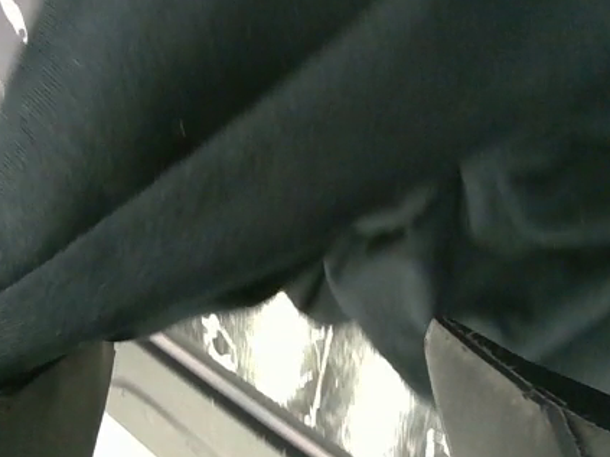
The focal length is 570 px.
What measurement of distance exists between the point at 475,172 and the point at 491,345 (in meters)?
0.080

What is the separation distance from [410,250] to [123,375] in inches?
12.97

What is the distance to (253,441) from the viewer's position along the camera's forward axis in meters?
0.368

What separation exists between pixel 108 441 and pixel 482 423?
509 mm

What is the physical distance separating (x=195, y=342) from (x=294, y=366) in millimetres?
87

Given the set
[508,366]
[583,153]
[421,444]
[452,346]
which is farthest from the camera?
[421,444]

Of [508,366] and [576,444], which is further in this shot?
[508,366]

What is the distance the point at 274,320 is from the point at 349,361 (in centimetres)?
4.9

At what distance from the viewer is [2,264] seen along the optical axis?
0.100 metres

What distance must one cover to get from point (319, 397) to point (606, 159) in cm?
20.0

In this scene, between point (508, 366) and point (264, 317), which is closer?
point (508, 366)

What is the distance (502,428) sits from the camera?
0.331 ft

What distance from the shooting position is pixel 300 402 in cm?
32.3

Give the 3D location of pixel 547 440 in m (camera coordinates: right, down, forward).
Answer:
(0.036, 0.032, 0.085)

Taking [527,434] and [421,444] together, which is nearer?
[527,434]

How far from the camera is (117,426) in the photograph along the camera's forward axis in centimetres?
50.1

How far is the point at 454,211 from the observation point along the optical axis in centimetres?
20.0

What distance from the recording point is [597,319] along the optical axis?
0.170 metres

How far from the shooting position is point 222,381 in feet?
1.207

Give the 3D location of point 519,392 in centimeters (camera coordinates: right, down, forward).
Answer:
(3.6, 2.7, 9.4)

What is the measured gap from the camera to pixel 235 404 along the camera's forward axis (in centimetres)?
37.0

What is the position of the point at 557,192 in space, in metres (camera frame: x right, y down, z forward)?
(0.074, -0.010, 0.170)

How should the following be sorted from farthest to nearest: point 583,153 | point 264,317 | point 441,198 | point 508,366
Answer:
point 264,317, point 441,198, point 583,153, point 508,366
